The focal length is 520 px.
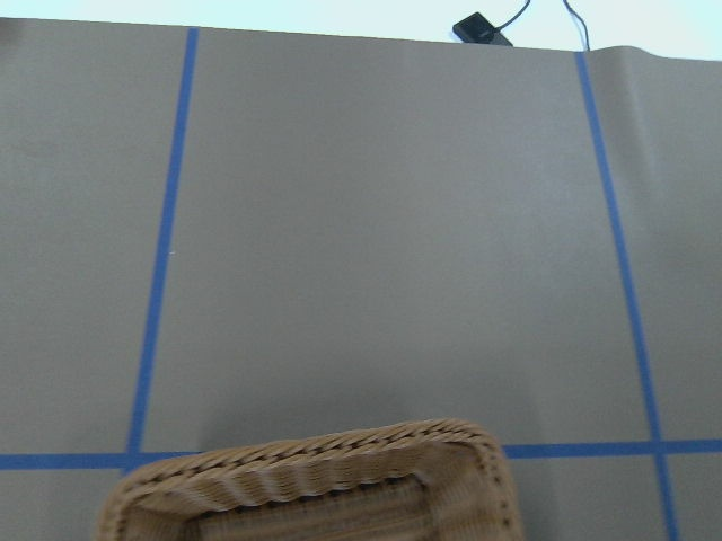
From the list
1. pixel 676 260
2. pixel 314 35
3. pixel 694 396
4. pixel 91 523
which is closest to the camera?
pixel 91 523

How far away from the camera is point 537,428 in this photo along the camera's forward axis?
0.411 meters

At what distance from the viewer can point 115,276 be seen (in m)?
0.419

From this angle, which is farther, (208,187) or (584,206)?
(584,206)

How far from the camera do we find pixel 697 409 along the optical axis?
431mm

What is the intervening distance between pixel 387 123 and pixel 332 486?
32.6cm

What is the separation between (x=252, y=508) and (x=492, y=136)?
1.270 feet

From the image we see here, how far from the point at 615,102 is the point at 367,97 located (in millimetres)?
259

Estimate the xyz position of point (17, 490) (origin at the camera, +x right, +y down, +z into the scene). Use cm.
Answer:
(-23.5, 14.9, 35.6)

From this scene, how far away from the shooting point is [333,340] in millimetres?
419

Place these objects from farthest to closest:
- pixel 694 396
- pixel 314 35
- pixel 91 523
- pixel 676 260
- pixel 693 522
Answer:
pixel 314 35 > pixel 676 260 > pixel 694 396 > pixel 693 522 > pixel 91 523

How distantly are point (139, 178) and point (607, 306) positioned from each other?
42.1cm

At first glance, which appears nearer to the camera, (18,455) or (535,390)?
(18,455)

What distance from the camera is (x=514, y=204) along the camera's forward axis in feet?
1.587

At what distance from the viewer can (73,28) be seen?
0.503 m

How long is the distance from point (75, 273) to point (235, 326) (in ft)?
0.442

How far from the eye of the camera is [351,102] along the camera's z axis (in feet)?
1.660

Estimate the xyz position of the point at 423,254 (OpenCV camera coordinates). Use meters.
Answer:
(0.054, -0.016, 0.455)

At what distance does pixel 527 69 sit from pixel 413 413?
37.4cm

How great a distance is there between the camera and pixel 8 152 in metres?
0.448

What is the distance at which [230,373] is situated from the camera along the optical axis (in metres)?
0.401

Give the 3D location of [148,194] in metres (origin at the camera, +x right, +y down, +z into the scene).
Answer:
(-0.182, -0.067, 0.448)

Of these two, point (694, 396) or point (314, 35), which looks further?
point (314, 35)
